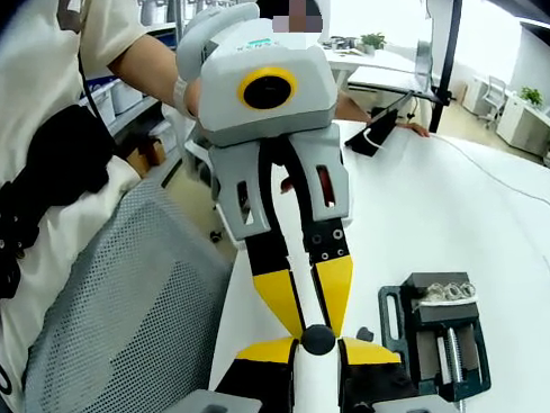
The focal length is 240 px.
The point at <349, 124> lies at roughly 23.8 in from the camera.
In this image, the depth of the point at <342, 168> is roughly 5.5 in.
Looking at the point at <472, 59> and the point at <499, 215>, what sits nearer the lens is the point at <499, 215>.
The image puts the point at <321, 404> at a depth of 6.6 in.
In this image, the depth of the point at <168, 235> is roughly 9.7 in.
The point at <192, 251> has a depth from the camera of 10.7 in.
